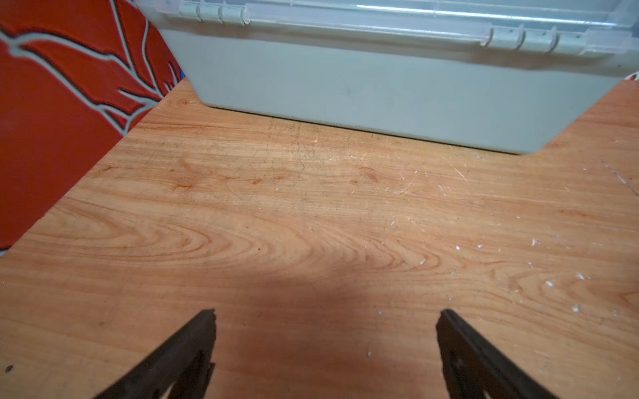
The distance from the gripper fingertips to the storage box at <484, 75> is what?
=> 210 millimeters
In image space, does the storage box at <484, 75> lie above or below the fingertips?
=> above
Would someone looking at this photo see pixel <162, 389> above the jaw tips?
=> no
